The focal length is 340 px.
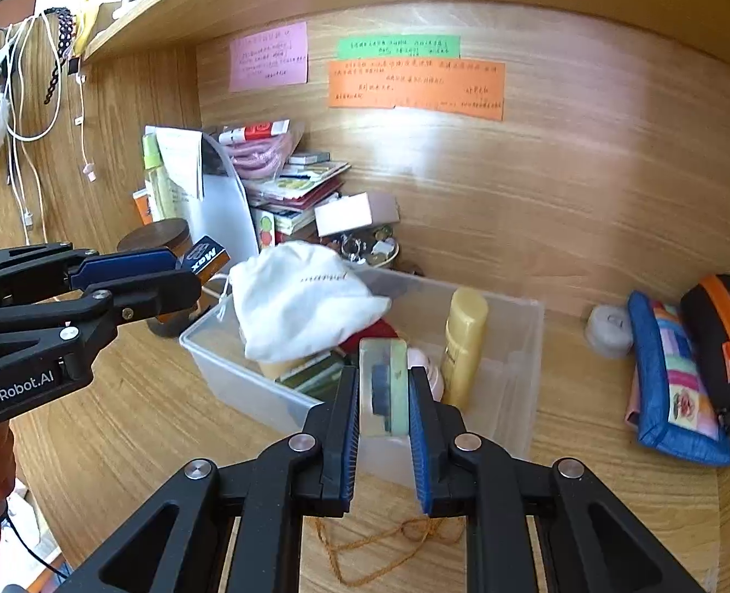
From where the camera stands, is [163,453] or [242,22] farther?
[242,22]

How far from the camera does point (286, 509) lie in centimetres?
5.7

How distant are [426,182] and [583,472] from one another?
0.354 m

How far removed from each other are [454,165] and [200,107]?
42.6 centimetres

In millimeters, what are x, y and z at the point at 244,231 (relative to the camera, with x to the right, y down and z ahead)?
(-138, -74, 365)

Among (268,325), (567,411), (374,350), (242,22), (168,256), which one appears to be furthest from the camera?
(242,22)

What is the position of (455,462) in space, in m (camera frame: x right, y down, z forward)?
(0.022, 0.041, 0.074)

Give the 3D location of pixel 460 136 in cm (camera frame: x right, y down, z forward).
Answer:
(10.0, -17.1, 32.0)

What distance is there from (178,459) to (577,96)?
48.6cm

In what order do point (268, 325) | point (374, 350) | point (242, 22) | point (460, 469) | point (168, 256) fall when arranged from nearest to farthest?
point (460, 469) < point (374, 350) < point (168, 256) < point (268, 325) < point (242, 22)

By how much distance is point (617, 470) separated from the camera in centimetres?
19.1

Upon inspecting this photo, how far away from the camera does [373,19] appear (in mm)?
279

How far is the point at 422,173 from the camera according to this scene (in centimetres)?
36.4

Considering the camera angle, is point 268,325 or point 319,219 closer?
point 268,325

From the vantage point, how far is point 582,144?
10.21 inches

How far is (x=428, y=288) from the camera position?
0.294m

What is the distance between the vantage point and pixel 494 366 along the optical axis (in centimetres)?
30.0

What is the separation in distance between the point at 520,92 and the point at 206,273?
320mm

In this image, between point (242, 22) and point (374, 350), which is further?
point (242, 22)

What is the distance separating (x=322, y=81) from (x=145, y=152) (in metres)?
0.240

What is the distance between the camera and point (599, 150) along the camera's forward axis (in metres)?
0.252

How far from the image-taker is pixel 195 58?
39.7 centimetres

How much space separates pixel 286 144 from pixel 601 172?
34.5cm
